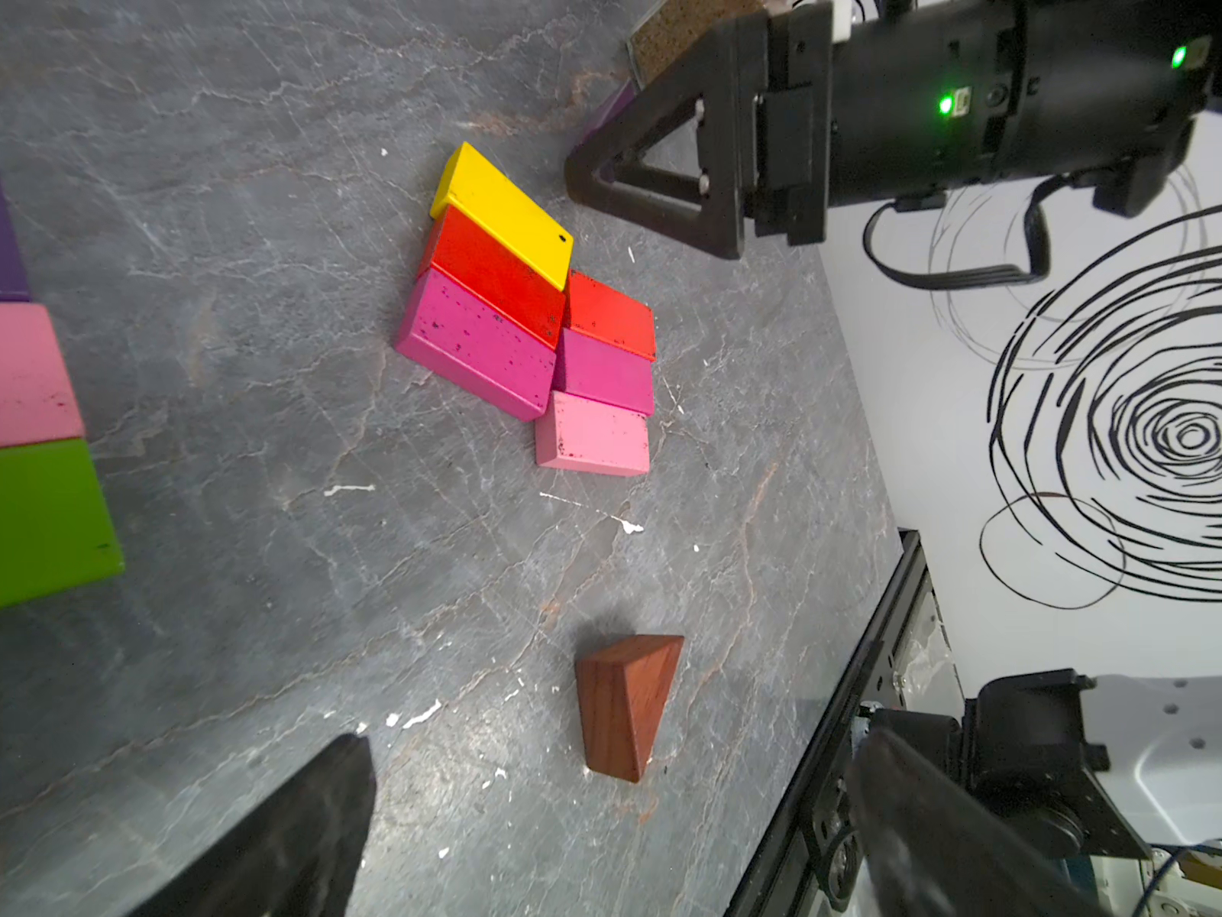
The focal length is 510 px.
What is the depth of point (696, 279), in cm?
35.1
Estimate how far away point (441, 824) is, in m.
0.168
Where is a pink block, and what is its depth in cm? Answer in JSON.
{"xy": [593, 435], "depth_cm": 23.1}
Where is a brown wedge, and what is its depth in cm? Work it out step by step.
Pixel: (626, 703)
Edges: (576, 685), (663, 711)
Span in the image = sqrt((663 - 576)^2 + (711 - 685)^2) = 91 px
Actual span ≈ 3.7 cm
Distance from the camera = focal length * actual span / span in the image = 510 * 3.7 / 91 = 20.7 cm
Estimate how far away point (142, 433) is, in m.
0.132
